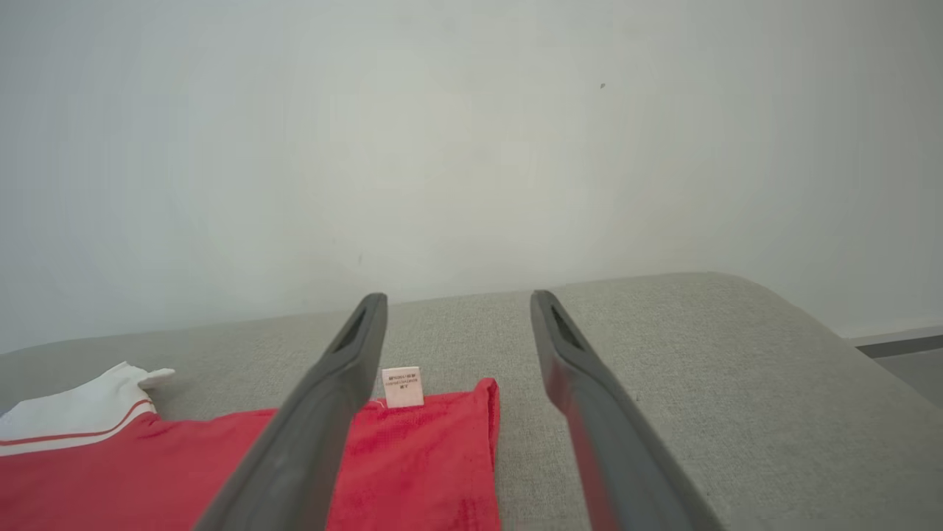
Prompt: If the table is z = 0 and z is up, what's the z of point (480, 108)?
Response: Its height is 7.5in.

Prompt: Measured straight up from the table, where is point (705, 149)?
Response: It's 4.5in up.

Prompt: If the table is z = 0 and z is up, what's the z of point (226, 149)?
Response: It's 6.7in up.

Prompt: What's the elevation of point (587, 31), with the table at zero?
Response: Its height is 10.7in.

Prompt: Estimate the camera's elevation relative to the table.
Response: The camera is at 8.0in.

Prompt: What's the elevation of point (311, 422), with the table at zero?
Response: Its height is 6.0in.

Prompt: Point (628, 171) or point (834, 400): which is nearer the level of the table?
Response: Point (834, 400) is lower.

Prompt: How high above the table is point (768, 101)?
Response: Its height is 6.9in.

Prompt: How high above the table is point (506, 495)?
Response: Its height is 0.0in.

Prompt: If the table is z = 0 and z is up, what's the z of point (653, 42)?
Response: It's 10.0in up.

